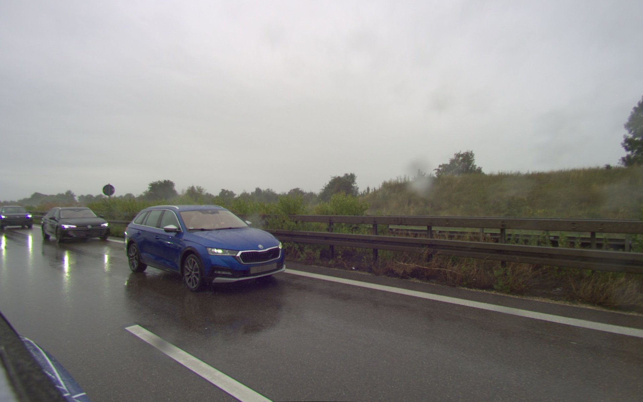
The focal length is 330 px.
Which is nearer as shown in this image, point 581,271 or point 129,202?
point 581,271

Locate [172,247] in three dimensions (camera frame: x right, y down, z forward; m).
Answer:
(-2.63, 0.84, 6.12)

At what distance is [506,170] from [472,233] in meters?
30.5

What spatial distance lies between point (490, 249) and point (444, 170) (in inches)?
2959

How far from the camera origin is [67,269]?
7.96 meters

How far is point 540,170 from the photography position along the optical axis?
108 ft

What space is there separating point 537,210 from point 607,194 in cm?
492

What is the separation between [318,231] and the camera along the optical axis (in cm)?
940

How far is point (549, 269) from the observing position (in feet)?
22.6

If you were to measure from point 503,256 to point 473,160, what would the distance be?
73.2 metres

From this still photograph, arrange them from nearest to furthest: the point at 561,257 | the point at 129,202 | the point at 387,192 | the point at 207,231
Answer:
the point at 561,257, the point at 207,231, the point at 129,202, the point at 387,192

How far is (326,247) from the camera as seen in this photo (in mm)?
9373

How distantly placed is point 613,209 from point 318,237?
85.1 ft

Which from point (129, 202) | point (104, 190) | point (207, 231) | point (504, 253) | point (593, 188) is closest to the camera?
point (504, 253)

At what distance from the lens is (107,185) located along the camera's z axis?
901 inches

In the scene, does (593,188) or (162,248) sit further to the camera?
(593,188)

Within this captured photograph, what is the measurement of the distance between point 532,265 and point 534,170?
3240cm

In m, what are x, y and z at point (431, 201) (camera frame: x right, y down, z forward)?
(11.84, 0.20, 34.44)

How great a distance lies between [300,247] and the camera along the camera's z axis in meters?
9.34

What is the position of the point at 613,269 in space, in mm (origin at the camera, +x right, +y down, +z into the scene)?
(4387, 998, 4938)

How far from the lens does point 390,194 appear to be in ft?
130

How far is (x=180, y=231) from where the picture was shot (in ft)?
20.7

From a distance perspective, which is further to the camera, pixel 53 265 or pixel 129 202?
pixel 129 202
